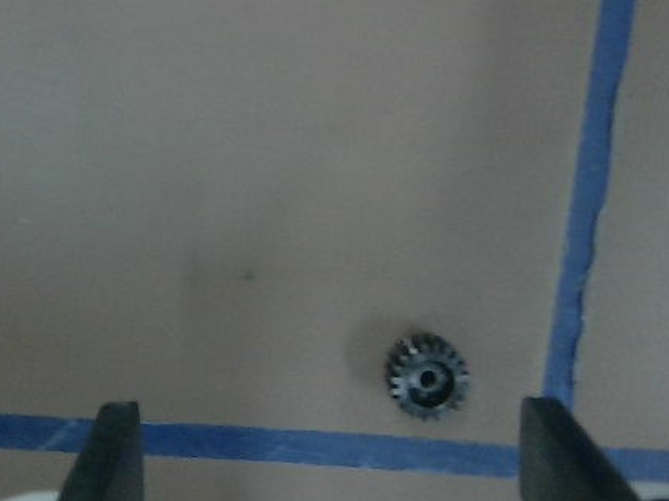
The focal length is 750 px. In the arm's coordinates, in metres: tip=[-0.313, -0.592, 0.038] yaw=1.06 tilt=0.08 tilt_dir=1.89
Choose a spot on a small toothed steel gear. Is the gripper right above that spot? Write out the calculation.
Small toothed steel gear: at (428, 373)
Going straight down, the gripper lands at: (305, 354)
Error right in the picture ≈ 0.035 m
Error up in the picture ≈ -0.007 m
Picture right, in the arm's axes = (cos(yaw), sin(yaw)) = (cos(1.06), sin(1.06)) = (0.489, 0.872)
Picture up, in the arm's axes = (-sin(yaw), cos(yaw)) = (-0.872, 0.489)
Move = error right * picture right + error up * picture up = 0.035 * (0.489, 0.872) + (-0.007) * (-0.872, 0.489) = (0.023, 0.027) m
Target = tip + move = (-0.313, -0.592) + (0.023, 0.027) = (-0.290, -0.565) m
Distance to move = sqrt(0.023^2 + 0.027^2) = 0.035 m
Lined up (within 0.02 m)? 0.035 >= 0.02, so no
